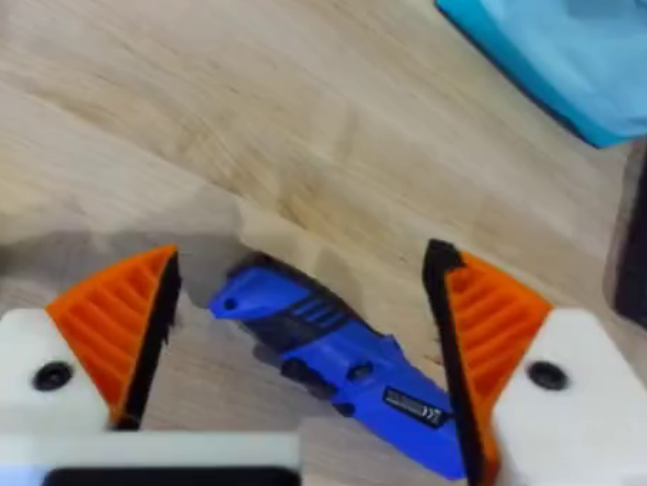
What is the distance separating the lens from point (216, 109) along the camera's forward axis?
0.30m

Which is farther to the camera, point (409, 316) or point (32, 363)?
point (409, 316)

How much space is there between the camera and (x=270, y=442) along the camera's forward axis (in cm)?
11.3

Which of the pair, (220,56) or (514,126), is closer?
(220,56)

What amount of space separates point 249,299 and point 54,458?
16.0 cm

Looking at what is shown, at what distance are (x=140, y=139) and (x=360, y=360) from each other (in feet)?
0.56

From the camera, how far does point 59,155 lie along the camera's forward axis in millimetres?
259

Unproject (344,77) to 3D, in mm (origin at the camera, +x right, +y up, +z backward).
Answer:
(14, 109, -344)

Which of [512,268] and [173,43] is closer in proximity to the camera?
[173,43]

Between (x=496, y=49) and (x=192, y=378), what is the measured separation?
0.31 m

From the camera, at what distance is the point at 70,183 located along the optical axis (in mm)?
261

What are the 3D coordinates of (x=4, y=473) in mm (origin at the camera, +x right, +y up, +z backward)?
(-69, -50, -110)

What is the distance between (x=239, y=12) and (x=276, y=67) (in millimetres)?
39

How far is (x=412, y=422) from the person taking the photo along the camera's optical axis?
0.988ft

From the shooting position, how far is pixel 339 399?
0.29 m

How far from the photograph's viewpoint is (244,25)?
31.1 centimetres

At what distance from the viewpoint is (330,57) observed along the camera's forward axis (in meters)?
0.34

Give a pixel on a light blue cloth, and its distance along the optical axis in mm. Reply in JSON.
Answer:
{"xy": [584, 53], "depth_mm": 383}
